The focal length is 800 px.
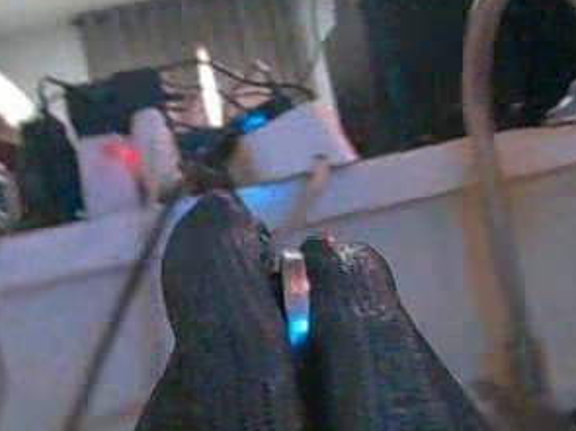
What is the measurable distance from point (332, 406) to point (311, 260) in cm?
2.6

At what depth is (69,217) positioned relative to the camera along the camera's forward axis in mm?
582

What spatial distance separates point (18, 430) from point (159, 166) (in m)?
0.206

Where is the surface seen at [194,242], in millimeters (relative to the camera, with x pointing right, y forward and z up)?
(-12, 95, -4)

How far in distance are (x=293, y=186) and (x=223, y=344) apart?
0.482 m

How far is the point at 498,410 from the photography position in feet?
1.754

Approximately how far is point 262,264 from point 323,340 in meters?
0.017

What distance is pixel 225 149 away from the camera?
56.2cm

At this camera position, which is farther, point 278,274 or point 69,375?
point 69,375

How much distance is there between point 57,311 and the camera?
52.1 cm

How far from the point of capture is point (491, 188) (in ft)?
1.819

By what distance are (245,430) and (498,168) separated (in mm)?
516

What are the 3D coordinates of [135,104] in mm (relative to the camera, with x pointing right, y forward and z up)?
(-114, 568, 80)

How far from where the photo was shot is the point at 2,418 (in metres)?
0.512

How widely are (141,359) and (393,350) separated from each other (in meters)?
0.480

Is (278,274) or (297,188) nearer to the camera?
(278,274)

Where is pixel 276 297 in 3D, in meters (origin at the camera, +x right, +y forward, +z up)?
(-0.002, 0.086, -0.009)

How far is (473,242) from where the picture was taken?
1.908ft

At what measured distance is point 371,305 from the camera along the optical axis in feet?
0.265

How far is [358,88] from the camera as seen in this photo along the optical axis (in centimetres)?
63.8

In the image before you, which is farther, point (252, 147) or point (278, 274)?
point (252, 147)
